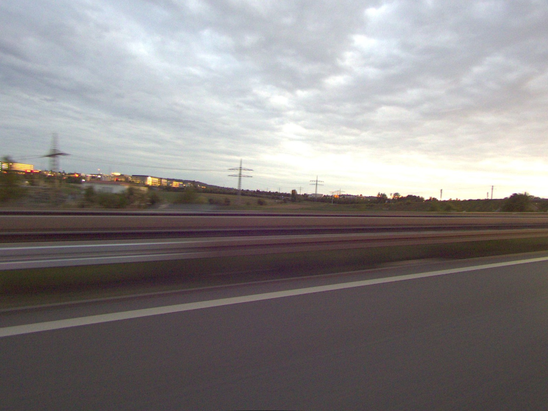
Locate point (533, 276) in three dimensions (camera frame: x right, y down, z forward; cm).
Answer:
(594, 155, 785)

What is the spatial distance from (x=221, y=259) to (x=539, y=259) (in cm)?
988

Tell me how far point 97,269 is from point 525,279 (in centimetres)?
907

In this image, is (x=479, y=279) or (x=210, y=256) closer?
(x=210, y=256)

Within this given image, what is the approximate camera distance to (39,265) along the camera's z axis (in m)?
4.83

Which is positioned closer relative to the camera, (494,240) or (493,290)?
(493,290)

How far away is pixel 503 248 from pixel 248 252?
9659 mm

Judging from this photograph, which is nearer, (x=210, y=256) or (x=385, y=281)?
(x=210, y=256)

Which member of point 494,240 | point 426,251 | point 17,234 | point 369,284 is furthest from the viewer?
point 494,240

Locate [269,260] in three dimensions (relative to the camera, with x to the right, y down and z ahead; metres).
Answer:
(-0.10, 1.20, 7.63)

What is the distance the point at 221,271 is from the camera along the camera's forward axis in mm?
6084

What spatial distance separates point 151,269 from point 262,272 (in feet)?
7.07

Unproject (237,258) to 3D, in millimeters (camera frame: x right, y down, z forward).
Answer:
(-687, 950, 6272)

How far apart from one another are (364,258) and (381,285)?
235 cm

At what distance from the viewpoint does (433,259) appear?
31.7ft

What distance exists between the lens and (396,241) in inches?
354

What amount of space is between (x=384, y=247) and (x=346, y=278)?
10.6 ft

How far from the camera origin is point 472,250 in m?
11.4

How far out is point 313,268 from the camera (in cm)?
729

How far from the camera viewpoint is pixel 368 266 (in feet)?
25.9

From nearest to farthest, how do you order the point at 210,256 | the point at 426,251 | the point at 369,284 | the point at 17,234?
1. the point at 210,256
2. the point at 369,284
3. the point at 17,234
4. the point at 426,251

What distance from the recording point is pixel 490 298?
5.79 meters

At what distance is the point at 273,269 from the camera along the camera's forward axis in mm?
7244
